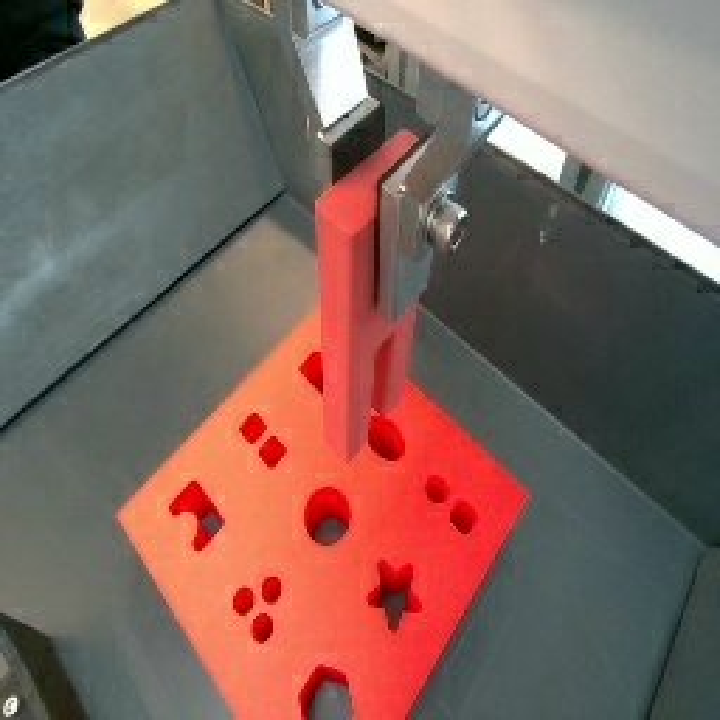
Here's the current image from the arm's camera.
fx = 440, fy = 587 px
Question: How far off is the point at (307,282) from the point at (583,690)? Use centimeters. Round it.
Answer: 39 cm

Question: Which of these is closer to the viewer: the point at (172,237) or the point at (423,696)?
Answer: the point at (423,696)

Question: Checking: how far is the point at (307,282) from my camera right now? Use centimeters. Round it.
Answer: 51 cm

